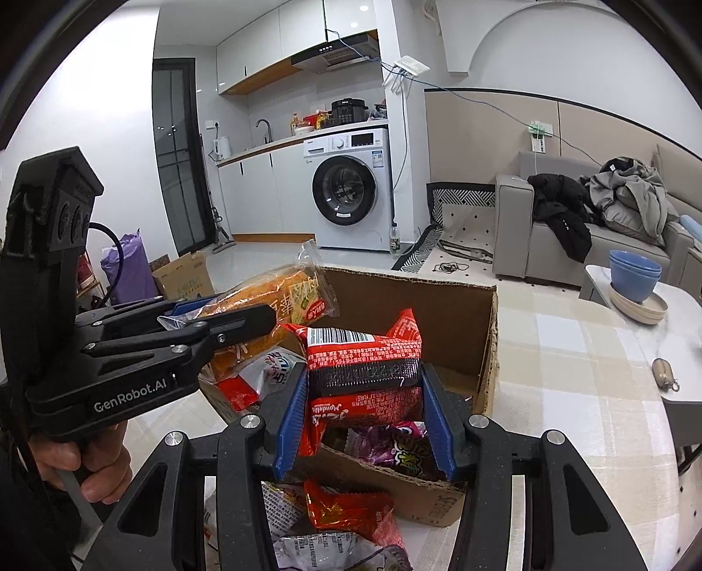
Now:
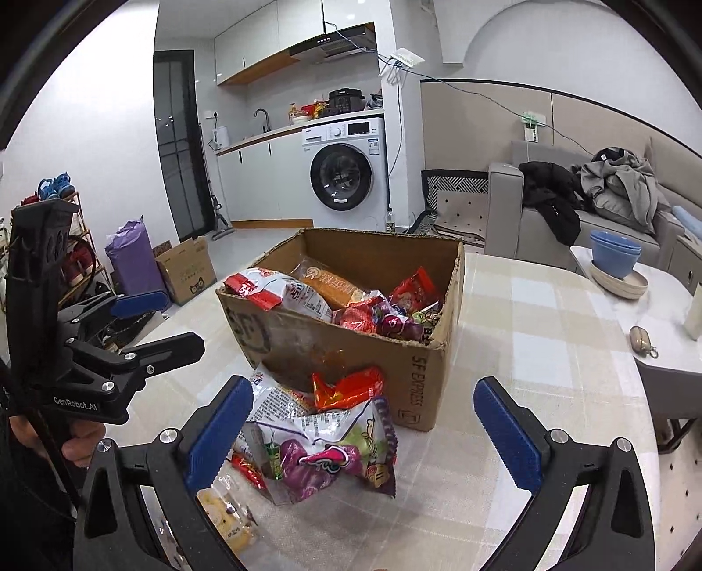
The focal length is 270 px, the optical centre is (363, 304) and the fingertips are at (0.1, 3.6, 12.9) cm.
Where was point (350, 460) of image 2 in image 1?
out of view
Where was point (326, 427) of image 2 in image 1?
[326, 553]
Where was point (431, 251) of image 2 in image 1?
[458, 302]
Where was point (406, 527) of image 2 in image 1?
out of view
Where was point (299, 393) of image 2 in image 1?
[292, 490]
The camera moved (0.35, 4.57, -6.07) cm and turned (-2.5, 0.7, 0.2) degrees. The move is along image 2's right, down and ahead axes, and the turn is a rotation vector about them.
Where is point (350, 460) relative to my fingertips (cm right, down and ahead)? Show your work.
In image 1: out of view, so can't triangulate
Depth by eye ≈ 13.1 cm
Right of the camera ≈ -0.7 cm
Down from the camera ≈ 8.6 cm
Offset = (right, down, depth) - fingertips = (-0.7, 8.6, 13.1) - (0.1, 3.6, 12.9) = (-0.8, 5.0, 0.2) cm
Between the fingers? no
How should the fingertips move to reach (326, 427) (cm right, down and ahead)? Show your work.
In image 1: (326, 553)
Lens distortion: too large to triangulate
Depth by eye ≈ 15.4 cm
Right of the camera ≈ -2.3 cm
Down from the camera ≈ 7.6 cm
Offset = (right, down, depth) - fingertips = (-2.3, 7.6, 15.4) - (0.1, 3.6, 12.9) = (-2.4, 4.0, 2.5) cm
Between the fingers? no
